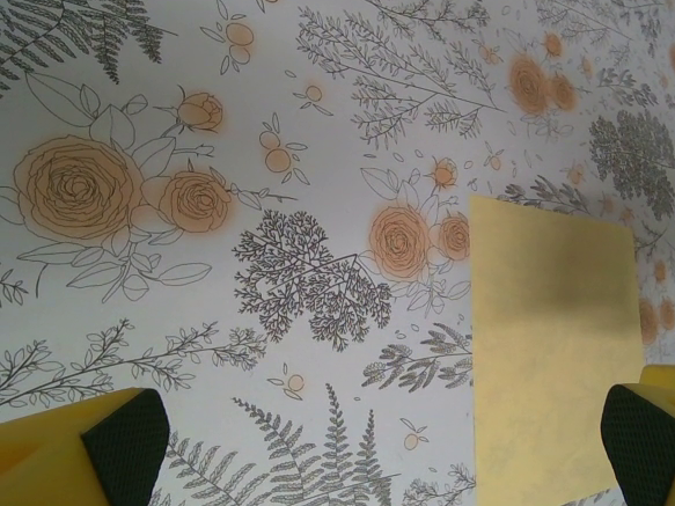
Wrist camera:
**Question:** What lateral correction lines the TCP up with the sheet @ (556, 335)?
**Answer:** Right: 12.3 centimeters.

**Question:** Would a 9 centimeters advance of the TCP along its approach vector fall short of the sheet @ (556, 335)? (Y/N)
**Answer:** Y.

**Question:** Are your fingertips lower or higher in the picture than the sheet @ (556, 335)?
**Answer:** Lower.

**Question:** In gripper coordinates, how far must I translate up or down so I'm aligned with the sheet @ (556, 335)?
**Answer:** Down: 12.1 centimeters.

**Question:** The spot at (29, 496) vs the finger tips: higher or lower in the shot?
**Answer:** Lower.

